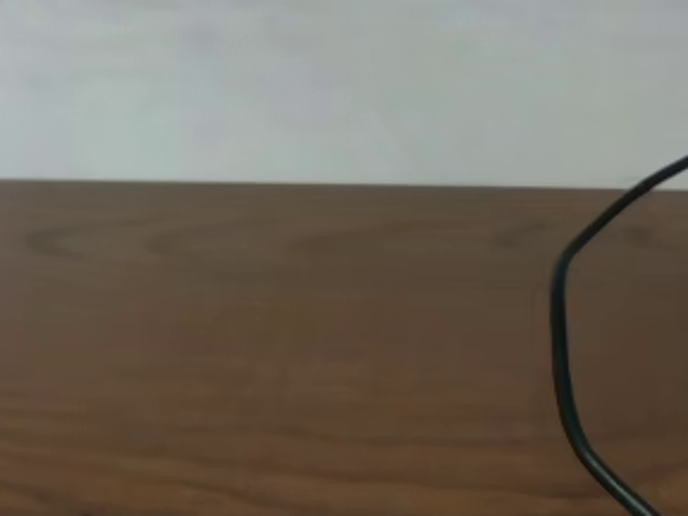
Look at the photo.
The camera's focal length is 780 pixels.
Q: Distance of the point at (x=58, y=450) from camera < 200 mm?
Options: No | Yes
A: No
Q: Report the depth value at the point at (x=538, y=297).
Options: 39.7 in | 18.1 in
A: 18.1 in
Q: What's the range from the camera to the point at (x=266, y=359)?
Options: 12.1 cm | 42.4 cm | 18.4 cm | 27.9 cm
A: 42.4 cm
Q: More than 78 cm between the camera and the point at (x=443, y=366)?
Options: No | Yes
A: No
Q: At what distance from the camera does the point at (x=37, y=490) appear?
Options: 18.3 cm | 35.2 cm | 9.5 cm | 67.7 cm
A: 35.2 cm
